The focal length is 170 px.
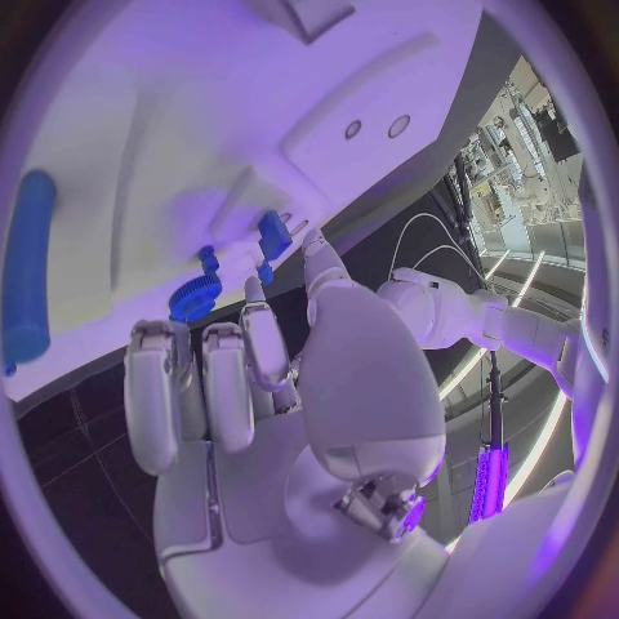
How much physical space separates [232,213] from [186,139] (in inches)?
2.08

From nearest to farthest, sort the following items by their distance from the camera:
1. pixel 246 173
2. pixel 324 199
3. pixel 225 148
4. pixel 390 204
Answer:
1. pixel 225 148
2. pixel 246 173
3. pixel 324 199
4. pixel 390 204

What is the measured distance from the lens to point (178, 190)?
2.49 inches

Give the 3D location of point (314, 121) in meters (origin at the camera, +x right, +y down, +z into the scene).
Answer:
(0.005, -0.079, 0.071)

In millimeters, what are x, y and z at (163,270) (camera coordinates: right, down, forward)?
(-104, -23, 103)

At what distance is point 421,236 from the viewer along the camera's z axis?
570mm

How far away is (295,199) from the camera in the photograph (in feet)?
0.43

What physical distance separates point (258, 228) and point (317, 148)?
0.07 m

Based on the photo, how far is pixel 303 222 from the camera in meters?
0.17

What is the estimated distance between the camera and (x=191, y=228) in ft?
0.30

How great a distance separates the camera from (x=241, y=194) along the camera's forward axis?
0.297 ft

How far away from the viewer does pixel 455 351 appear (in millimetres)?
941

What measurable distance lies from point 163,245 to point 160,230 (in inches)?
0.54

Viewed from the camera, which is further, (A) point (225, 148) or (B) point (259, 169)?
(B) point (259, 169)

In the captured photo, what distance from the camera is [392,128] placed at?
94 millimetres

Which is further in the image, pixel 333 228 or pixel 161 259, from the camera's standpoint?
pixel 333 228

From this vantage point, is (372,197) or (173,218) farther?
(372,197)

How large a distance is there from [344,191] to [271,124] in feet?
0.40

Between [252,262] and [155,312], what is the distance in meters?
0.12

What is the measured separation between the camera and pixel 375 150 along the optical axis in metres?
0.12

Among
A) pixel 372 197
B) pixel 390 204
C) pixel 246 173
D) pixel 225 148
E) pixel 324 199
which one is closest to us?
pixel 225 148

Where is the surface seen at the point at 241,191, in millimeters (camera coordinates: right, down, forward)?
(-36, -55, 89)
